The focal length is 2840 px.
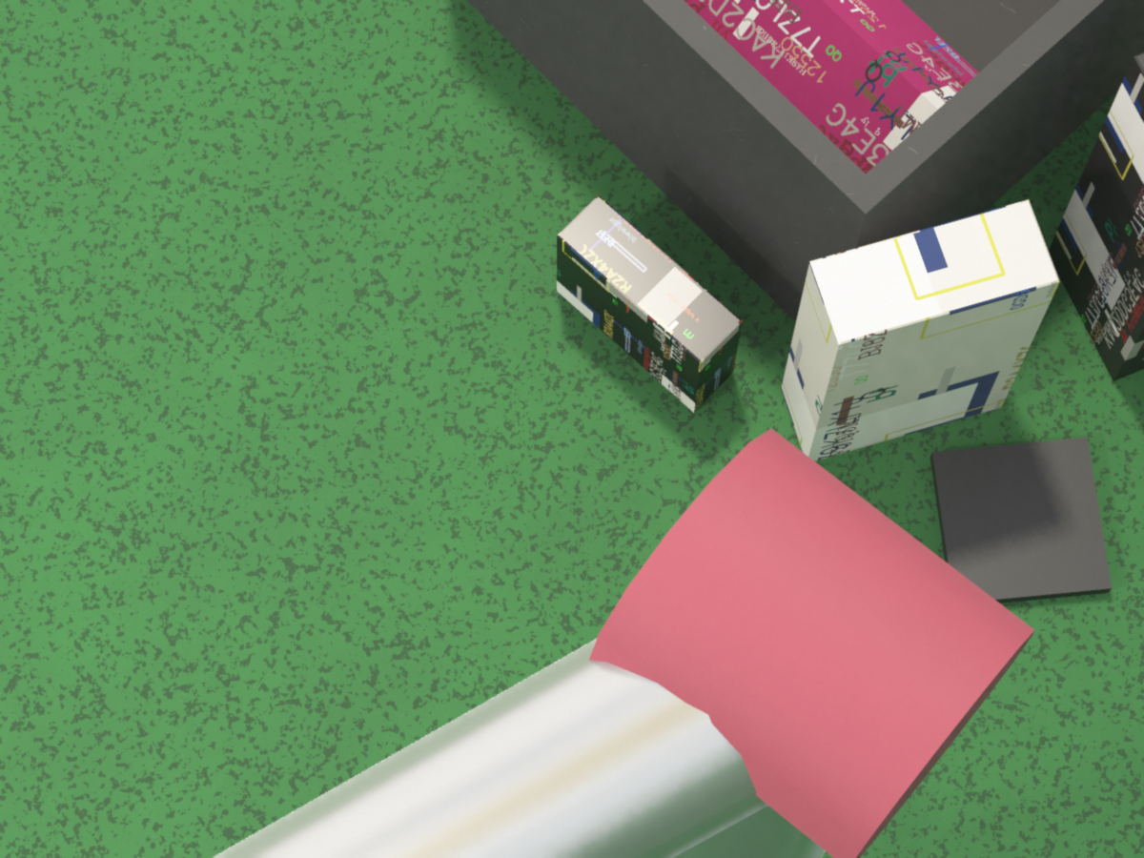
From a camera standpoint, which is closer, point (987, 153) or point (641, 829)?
point (641, 829)

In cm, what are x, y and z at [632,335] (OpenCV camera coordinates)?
(2.7, -4.2, 127.8)

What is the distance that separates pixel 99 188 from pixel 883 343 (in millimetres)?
398

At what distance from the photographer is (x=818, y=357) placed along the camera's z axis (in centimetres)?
118.8

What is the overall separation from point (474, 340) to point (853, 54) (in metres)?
0.22

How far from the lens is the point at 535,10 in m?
1.29

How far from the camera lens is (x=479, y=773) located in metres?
0.72

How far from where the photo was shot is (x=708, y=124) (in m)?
1.22

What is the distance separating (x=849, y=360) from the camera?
1.16 metres

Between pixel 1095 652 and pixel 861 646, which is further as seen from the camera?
pixel 1095 652

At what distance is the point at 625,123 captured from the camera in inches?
51.33

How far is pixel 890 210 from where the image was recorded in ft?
3.86

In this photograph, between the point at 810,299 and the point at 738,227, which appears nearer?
the point at 810,299

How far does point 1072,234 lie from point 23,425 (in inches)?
19.01

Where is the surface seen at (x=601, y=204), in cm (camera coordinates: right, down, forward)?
(1.3, -9.9, 125.4)

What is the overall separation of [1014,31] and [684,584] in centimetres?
71.8

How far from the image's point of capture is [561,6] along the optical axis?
125.9 centimetres

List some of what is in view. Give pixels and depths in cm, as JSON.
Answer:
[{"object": "tile", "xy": [1022, 519], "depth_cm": 127.5}]
